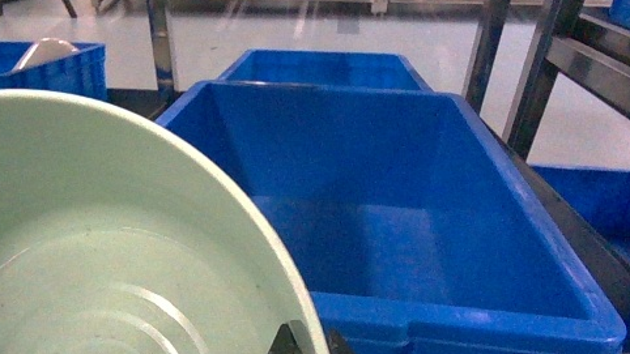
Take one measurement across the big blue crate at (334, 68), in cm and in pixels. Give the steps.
Actual size ≈ 32.9 cm
Opposite edges: (233, 64), (416, 72)
Size in the image = √((416 - 233)² + (72 - 64)²) = 183 px
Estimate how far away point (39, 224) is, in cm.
11.9
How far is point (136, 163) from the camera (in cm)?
9.6
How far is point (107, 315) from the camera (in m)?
0.119
